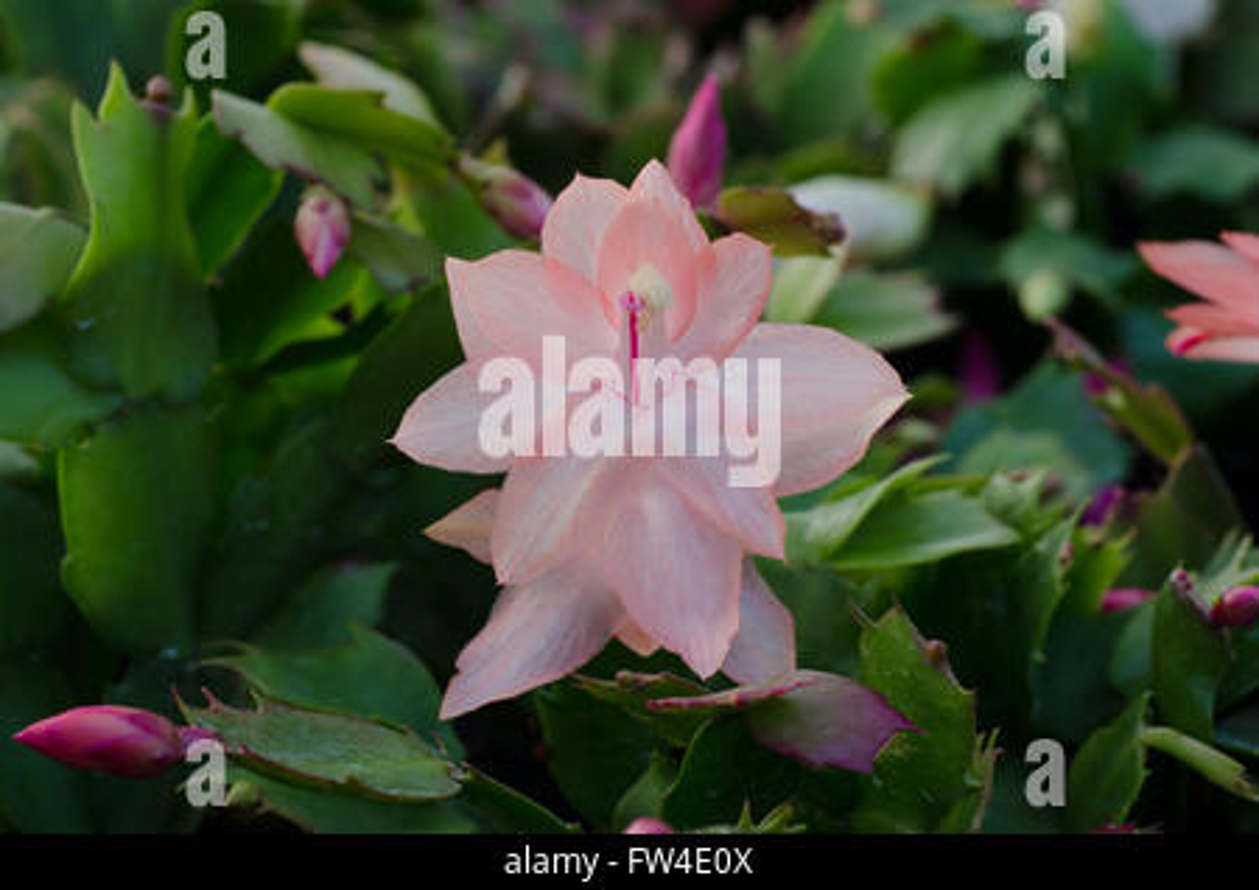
(1) Would you mind estimating how wide the out-of-focus bud located at column 110, row 740 is in cm? Number only.
Solution: 0.7
(2) Along the viewing direction, how far away is the flat green leaf segment located at column 138, row 253 in cm? Number only.
Solution: 28.6
(3) Quick one: the flat green leaf segment located at column 138, row 253 or the out-of-focus bud located at column 110, row 740, which is bigger?
Solution: flat green leaf segment
(4) How much is the width of the pink petal located at column 675, row 575 in cm? Number only.
Solution: 1.4
(5) The pink flower located at column 630, row 505: how wide in cm? Number only.
Solution: 5.6
